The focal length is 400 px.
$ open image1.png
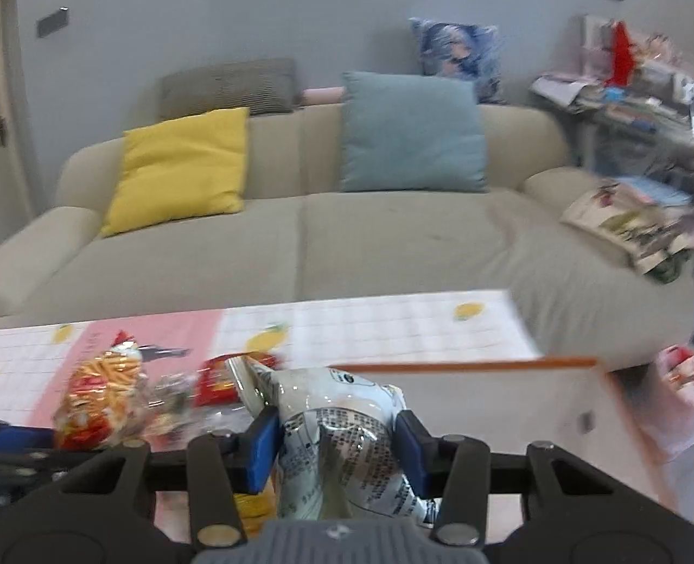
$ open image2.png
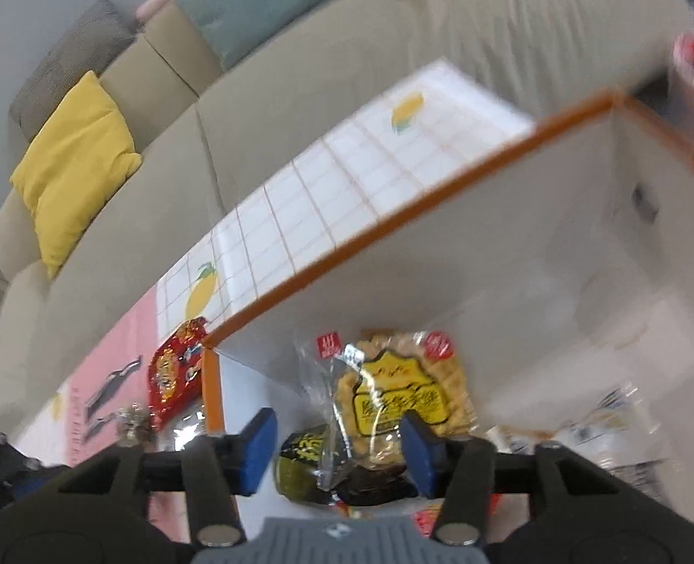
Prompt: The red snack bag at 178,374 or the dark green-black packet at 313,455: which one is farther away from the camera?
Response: The red snack bag

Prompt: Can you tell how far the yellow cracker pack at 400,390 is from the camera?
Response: Approximately 0.225 meters

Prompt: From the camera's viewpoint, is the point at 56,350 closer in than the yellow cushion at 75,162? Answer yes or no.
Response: Yes

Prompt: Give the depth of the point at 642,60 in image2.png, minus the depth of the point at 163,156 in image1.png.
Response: -0.600 meters

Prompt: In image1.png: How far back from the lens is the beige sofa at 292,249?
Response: Approximately 0.903 meters

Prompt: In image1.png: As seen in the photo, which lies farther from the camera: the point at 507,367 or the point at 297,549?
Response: The point at 507,367

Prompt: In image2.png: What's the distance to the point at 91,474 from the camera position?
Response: Approximately 0.064 meters

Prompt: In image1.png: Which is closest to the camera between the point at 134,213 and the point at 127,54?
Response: The point at 134,213

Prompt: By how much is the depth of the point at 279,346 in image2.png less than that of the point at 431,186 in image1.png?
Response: 0.907 meters

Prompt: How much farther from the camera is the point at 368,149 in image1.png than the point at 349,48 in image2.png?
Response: 0.578 meters

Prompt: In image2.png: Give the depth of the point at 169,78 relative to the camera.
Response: Approximately 0.954 meters

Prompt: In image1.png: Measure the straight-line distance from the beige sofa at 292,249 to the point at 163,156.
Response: Approximately 0.576 meters

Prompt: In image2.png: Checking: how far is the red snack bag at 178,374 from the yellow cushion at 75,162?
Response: Approximately 0.833 meters

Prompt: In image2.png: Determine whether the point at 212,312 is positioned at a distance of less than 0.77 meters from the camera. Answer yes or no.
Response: Yes

